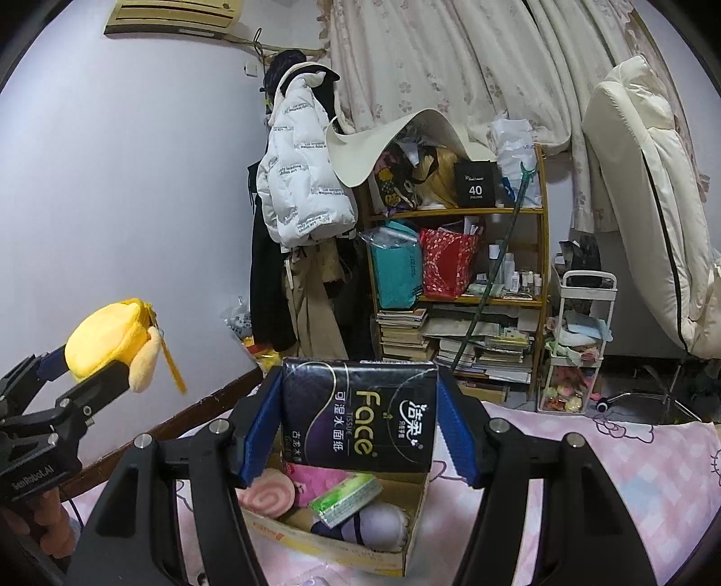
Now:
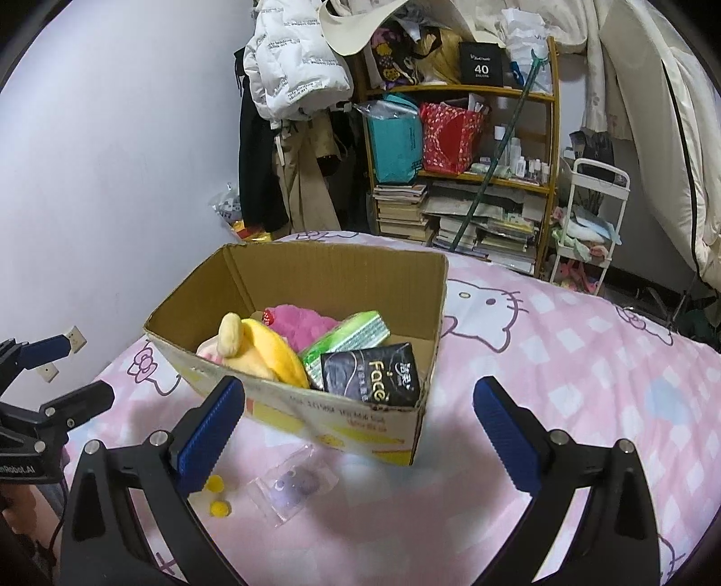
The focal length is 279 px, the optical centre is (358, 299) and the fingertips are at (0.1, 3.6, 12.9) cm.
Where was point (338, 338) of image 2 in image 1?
[344, 494]
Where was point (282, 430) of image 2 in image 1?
[303, 552]
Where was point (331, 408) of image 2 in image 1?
[343, 548]
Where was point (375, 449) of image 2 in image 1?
[376, 568]
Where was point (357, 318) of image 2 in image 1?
[358, 478]
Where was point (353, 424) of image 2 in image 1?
[360, 556]
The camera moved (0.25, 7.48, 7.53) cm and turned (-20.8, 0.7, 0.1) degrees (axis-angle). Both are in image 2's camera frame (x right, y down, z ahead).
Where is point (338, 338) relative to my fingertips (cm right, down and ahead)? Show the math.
In image 1: (344, 494)
Lens distortion: too large to triangulate
Estimated depth ≈ 21.3 cm
Right of the camera = (x - centre x) × depth / focal length = (338 - 358) × 21.3 / 279 = -1.5 cm
Down from the camera = (y - centre y) × depth / focal length = (338 - 299) × 21.3 / 279 = 3.0 cm
Offset = (right, down, depth) - fingertips = (-1.5, 3.0, 21.3) - (0.1, 3.6, 12.9) = (-1.6, -0.6, 8.4) cm
Would closing now pinch that exact spot? no
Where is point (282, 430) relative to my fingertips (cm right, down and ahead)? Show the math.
In image 1: (303, 552)
Lens distortion: too large to triangulate
Estimated depth ≈ 22.3 cm
Right of the camera ≈ -6.8 cm
Down from the camera ≈ 11.8 cm
Offset = (right, down, depth) - fingertips = (-6.8, 11.8, 22.3) - (0.1, 3.6, 12.9) = (-6.9, 8.2, 9.4) cm
Would closing now pinch that exact spot? no
